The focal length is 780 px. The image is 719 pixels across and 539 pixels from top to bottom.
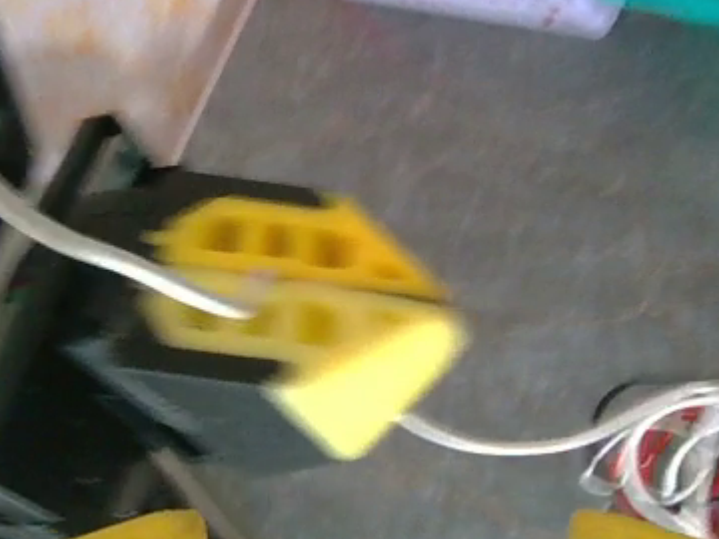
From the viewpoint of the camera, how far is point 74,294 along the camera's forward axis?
0.170 meters

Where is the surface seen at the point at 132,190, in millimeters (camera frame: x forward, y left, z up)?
(182, 52, 18)

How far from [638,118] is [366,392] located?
0.306m

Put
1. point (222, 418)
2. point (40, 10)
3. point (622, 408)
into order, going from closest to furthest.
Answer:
point (222, 418), point (622, 408), point (40, 10)

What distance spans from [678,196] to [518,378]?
0.410 feet

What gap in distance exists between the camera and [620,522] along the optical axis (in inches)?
3.33

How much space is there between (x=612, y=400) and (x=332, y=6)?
0.378 m

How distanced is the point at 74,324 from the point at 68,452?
0.090ft

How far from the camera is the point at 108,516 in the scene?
0.592 ft

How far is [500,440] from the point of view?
0.415 m

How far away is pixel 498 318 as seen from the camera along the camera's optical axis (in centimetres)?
43.4

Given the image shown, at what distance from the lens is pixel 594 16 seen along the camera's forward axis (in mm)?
415

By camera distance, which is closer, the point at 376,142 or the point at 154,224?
the point at 154,224

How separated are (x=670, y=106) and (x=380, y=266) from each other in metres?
0.289

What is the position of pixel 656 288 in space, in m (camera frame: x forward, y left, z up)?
(0.379, -0.146, -0.009)

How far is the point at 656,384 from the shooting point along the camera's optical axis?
36.7cm

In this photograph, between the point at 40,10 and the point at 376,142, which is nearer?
the point at 376,142

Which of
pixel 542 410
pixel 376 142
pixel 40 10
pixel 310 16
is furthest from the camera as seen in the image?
pixel 40 10

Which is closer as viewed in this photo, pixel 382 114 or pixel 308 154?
pixel 382 114

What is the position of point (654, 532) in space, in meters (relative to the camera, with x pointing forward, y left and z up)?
(0.083, -0.032, -0.028)

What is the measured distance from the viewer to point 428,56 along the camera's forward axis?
1.709ft

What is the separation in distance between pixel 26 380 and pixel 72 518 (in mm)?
34

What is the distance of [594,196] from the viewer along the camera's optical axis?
1.357 feet
